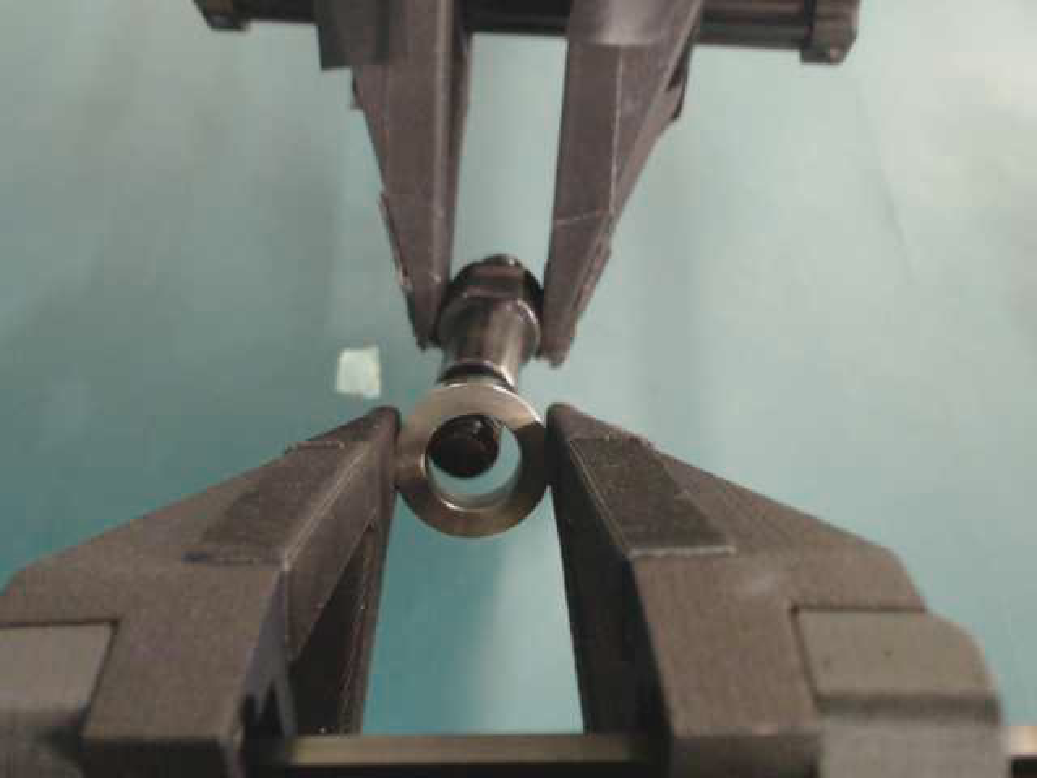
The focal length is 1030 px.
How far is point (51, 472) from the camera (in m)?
0.24
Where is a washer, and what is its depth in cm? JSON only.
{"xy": [470, 514], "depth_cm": 16.1}
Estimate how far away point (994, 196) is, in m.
0.38
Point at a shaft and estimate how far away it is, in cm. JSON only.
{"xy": [486, 328], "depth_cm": 16.2}
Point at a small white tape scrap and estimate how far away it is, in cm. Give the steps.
Pixel: (360, 373)
Edges: (336, 372), (381, 372)
Size in the image = 381 - 336 = 45 px
Actual size: about 1.2 cm
Depth = focal length * actual size / size in the image = 1030 * 1.2 / 45 = 27.5 cm
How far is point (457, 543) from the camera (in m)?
0.25
